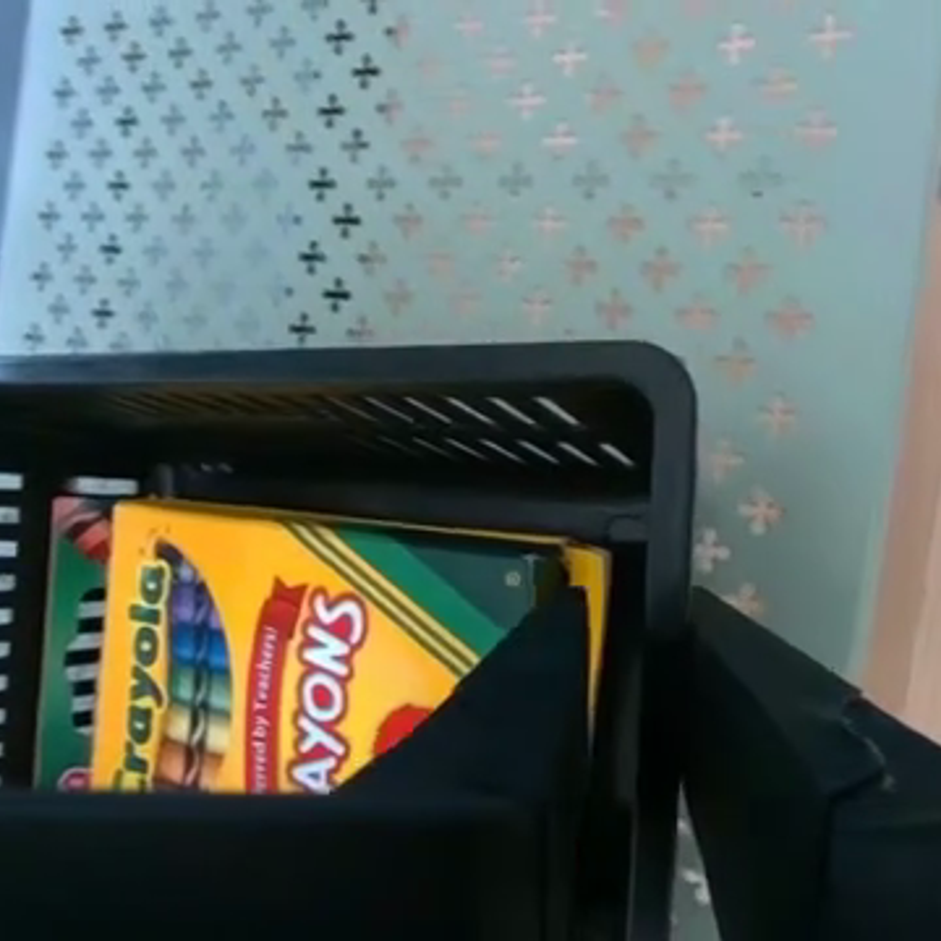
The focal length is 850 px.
how much to move the arm left or right and up or down so it lines up with the black basket at (529,440)
I need it in centimeters. Round it.
Move the gripper 1 cm to the left and 2 cm up.

